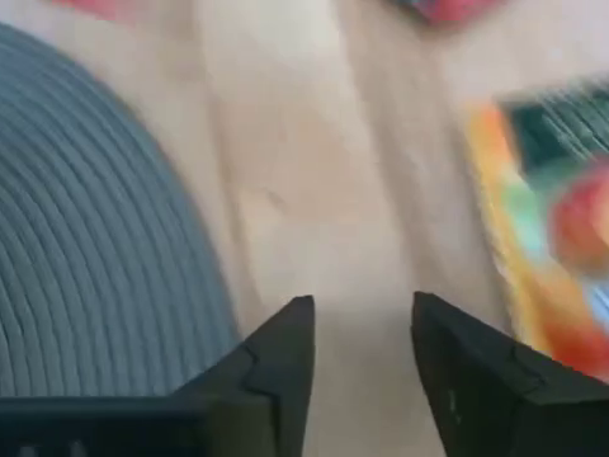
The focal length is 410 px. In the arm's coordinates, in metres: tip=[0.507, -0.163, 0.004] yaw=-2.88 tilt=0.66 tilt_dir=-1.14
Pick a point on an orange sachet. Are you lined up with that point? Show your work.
Orange sachet: pixel (604, 216)
Where the gripper would land if lowered vertically: (360, 304)
Offset right in the image ~ 0.061 m
Offset up in the image ~ 0.020 m
Image right, in the arm's axes = (cos(yaw), sin(yaw)) = (cos(-2.88), sin(-2.88)) = (-0.966, -0.259)
Image up, in the arm's axes = (-sin(yaw), cos(yaw)) = (0.259, -0.966)
Move = offset right * image right + offset up * image up = 0.061 * (-0.966, -0.259) + 0.020 * (0.259, -0.966) = (-0.054, -0.035) m
Target = tip + move = (0.507, -0.163) + (-0.054, -0.035) = (0.453, -0.198) m
Distance to move = sqrt((-0.054)**2 + (-0.035)**2) = 0.064 m
Lined up (within 0.02 m)? 0.064 >= 0.02, so no
